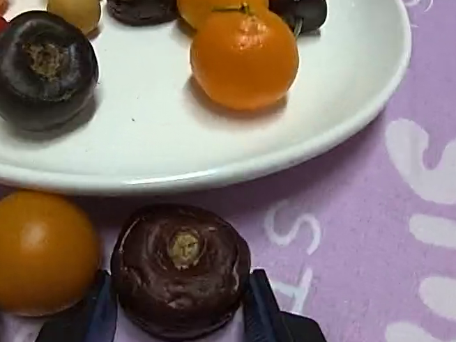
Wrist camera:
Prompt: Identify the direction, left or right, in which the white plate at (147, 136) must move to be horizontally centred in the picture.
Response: Right

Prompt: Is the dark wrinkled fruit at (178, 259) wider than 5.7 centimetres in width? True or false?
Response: False

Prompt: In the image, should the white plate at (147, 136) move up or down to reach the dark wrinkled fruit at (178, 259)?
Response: Down

